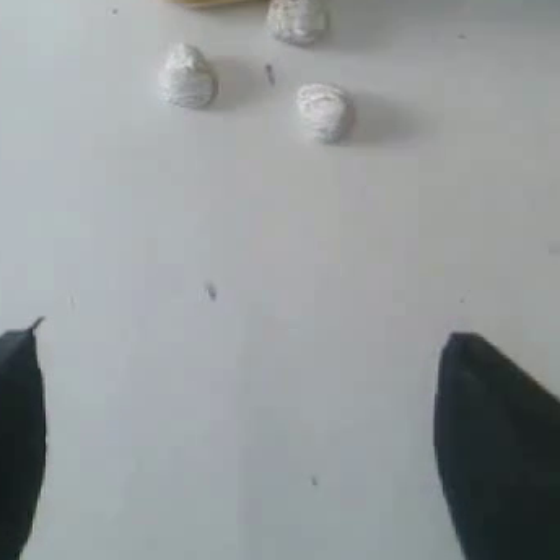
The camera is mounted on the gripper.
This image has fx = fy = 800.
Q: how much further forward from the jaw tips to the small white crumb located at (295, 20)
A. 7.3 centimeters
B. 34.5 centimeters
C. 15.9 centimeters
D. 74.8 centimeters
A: C
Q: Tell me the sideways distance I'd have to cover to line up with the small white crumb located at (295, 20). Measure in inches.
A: 0.7 inches to the right
